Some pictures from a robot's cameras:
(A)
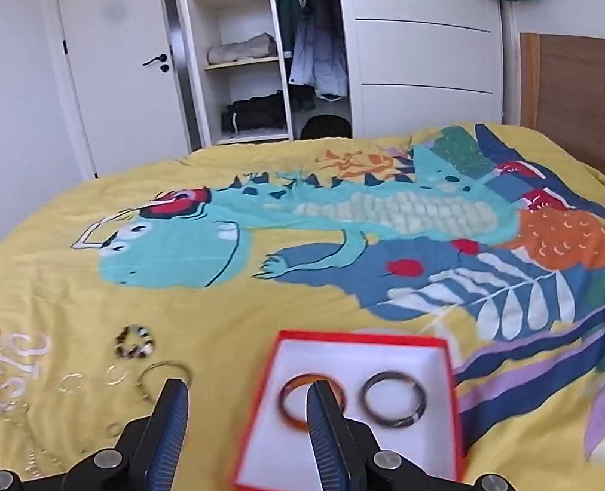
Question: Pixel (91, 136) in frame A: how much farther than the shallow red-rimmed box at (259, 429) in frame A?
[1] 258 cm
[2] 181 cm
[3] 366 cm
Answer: [2]

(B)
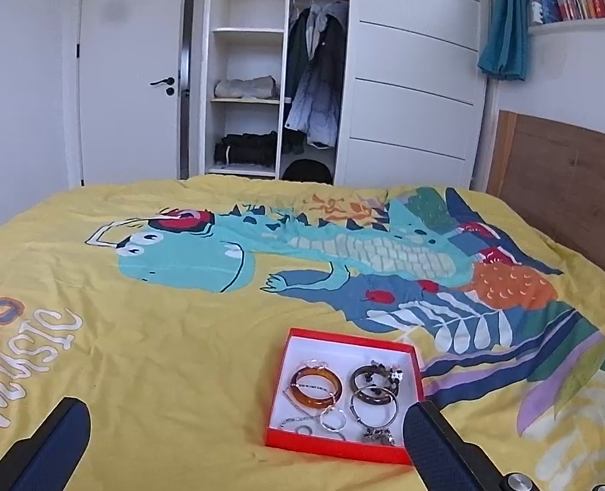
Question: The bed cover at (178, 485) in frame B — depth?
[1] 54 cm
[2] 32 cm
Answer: [2]

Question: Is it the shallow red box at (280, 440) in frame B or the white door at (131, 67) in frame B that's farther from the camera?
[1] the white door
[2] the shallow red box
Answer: [1]

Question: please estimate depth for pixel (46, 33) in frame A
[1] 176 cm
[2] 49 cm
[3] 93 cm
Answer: [1]

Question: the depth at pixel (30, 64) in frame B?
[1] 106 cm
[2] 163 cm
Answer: [2]

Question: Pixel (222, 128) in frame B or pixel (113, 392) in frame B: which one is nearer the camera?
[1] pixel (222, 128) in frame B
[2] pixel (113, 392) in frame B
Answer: [2]

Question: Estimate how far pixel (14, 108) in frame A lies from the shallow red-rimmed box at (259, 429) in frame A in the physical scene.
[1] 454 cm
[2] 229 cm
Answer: [2]

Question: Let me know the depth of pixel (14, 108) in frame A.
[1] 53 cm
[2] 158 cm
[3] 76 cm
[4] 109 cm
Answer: [2]

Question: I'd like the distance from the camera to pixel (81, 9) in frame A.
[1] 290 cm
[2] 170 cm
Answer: [2]

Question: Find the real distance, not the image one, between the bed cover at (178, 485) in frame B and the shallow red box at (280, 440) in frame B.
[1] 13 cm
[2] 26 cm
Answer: [1]

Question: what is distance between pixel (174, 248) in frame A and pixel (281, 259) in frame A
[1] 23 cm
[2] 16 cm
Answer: [1]

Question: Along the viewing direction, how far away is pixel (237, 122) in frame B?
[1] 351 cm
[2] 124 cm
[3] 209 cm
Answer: [3]

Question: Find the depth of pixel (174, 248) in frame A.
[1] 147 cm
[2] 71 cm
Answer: [2]

